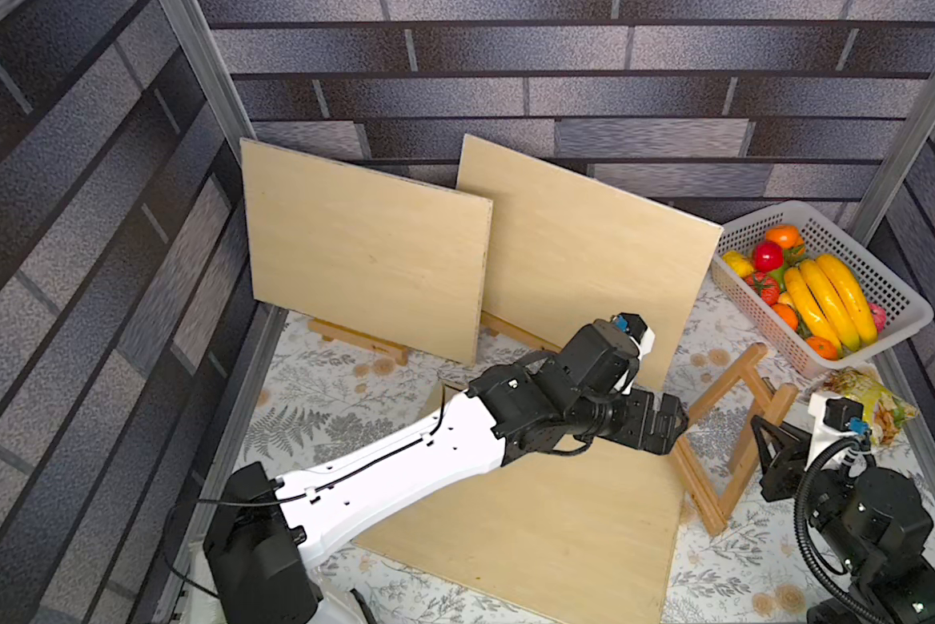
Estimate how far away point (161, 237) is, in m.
0.843
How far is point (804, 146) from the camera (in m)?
1.089
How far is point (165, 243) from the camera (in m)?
0.852
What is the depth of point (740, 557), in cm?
84.5
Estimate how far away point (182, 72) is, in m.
0.900
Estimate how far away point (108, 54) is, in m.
0.739
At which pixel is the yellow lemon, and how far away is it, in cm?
(734, 257), 112.5 cm
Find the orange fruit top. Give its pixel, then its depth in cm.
(788, 236), 113.0 cm
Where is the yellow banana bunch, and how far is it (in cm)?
(827, 293), 103.5 cm
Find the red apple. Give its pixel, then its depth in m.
(768, 254), 1.071 m
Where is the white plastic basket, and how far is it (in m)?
(812, 288), 1.053 m
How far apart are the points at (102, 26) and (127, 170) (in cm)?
17.6
